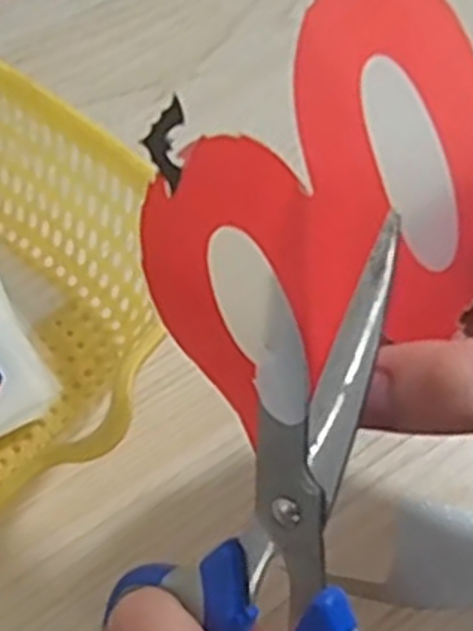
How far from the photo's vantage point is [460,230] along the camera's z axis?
20.9 centimetres

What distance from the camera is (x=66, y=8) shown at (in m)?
0.451

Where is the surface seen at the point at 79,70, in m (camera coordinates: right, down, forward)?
(-0.074, -0.114, 0.428)

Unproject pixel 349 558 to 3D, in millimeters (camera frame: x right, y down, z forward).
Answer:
(42, 91, 324)

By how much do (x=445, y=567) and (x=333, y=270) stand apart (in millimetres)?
173

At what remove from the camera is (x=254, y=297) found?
20.1 centimetres

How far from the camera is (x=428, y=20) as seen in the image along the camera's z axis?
201mm

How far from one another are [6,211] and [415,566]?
0.222m

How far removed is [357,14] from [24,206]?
0.699ft

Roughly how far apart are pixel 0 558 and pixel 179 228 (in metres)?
0.178

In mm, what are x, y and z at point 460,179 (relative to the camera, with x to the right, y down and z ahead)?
(51, -30, 207)

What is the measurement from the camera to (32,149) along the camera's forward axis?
35.2 centimetres

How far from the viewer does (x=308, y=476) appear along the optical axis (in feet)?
0.685

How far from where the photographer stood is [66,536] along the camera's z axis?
323mm

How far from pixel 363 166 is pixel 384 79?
0.062 ft

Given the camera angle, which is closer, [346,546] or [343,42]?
[343,42]

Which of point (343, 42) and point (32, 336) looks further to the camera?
point (32, 336)

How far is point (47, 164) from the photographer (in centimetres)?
35.2

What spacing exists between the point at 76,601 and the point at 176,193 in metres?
0.179

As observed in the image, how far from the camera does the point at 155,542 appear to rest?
1.055 feet
